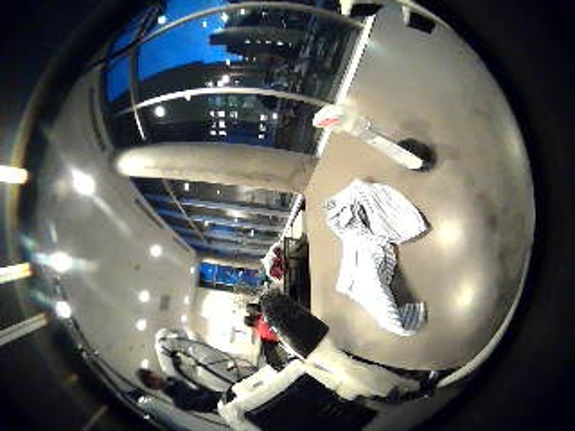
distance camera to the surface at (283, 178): 1821 mm.
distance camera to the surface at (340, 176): 553 mm.
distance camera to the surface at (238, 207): 3577 mm.
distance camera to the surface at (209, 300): 5029 mm.
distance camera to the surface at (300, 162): 1786 mm.
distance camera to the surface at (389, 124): 280 mm.
